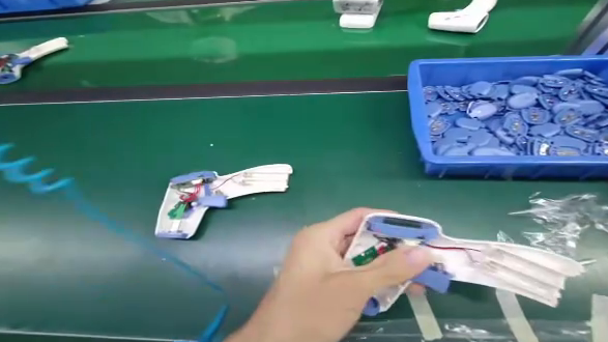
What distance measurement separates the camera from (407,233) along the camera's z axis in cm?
23.8

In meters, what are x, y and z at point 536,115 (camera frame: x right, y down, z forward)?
(0.268, -0.081, 0.344)

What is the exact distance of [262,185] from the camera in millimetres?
390

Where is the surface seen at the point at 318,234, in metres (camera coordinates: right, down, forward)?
(0.011, 0.057, 0.251)

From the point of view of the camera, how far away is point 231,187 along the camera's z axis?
392 mm

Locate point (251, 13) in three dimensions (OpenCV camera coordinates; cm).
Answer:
(-20.8, -80.0, 111.5)

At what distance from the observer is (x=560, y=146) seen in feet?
1.043

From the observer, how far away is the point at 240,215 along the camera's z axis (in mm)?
394

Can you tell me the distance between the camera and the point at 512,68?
35.4 centimetres

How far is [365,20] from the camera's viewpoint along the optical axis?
503mm

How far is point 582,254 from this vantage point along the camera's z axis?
31.3cm

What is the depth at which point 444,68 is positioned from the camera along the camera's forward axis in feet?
1.195

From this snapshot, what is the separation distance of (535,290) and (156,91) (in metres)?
0.641
